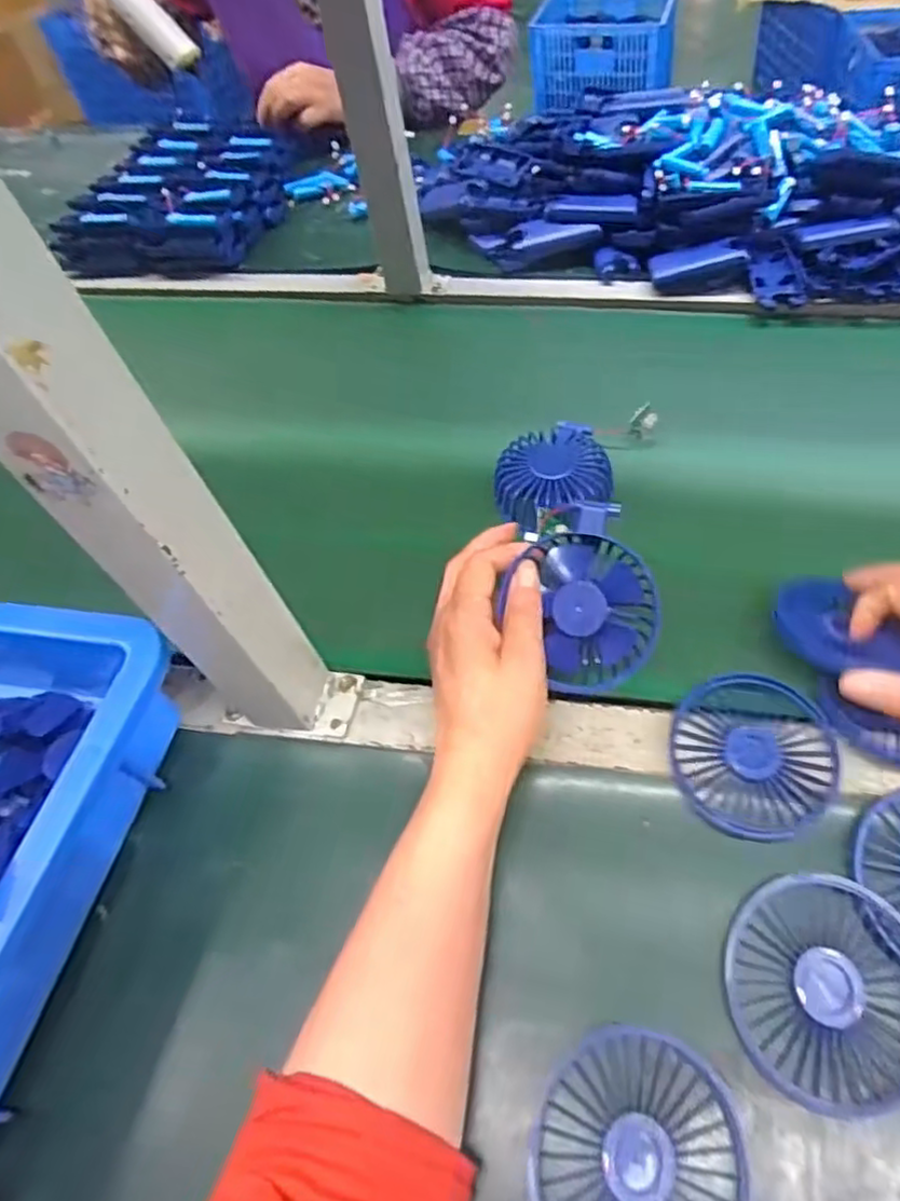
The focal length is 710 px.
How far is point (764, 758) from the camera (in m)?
0.386
